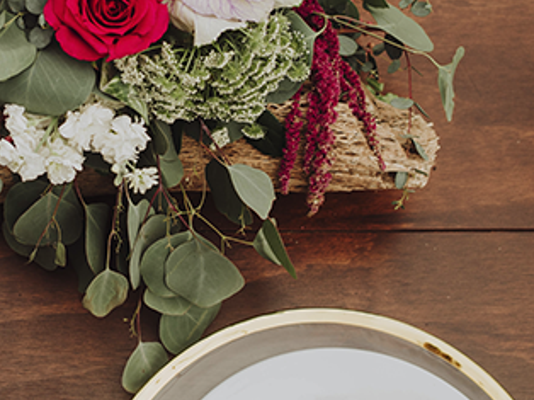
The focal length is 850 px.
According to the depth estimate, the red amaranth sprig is 0.633 m from the camera.
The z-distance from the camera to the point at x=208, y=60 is 0.561 m.
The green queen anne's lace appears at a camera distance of 0.569 m.
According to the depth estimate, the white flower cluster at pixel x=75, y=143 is 0.595 m from the camera.
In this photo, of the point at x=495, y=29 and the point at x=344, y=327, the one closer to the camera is the point at x=344, y=327.
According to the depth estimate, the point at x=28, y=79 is 0.570 m from the camera.
